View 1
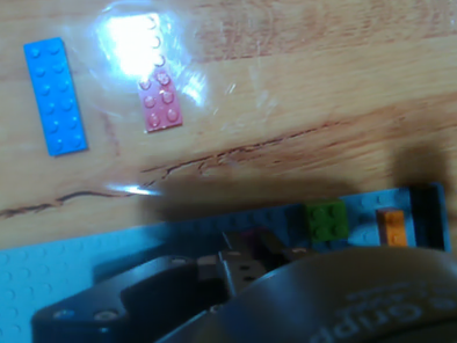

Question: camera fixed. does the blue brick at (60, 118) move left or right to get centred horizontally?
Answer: right

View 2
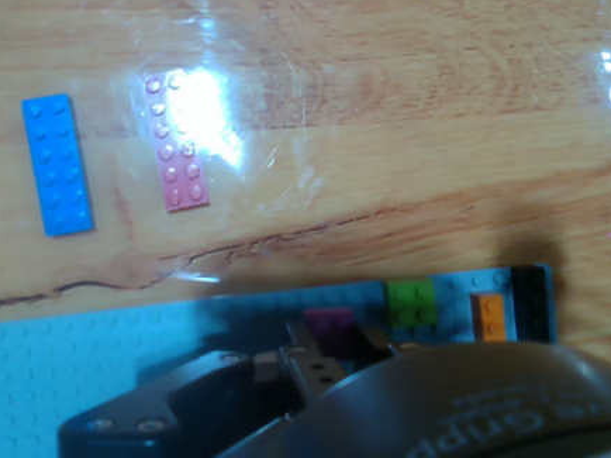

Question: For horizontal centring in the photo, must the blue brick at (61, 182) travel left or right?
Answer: right

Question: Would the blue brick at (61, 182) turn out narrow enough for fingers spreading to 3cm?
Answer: Yep

